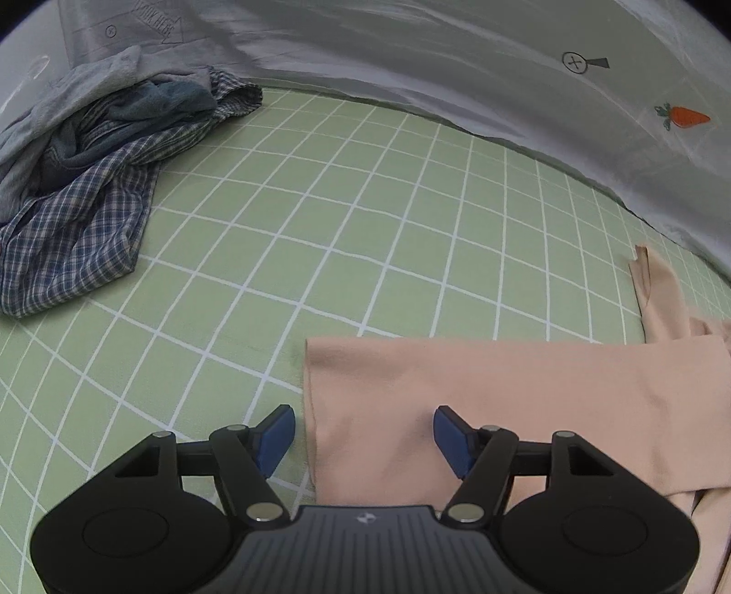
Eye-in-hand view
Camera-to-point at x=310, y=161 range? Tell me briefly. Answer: 0.260 m.
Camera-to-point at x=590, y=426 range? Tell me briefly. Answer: 0.170 m.
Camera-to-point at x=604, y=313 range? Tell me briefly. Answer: 0.213 m.
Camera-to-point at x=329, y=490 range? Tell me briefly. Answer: 0.145 m.
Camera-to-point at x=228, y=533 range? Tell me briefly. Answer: 0.051 m.
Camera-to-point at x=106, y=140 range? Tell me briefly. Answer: 0.171 m.
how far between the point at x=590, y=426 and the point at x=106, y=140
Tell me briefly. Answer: Looks like 0.389 m.
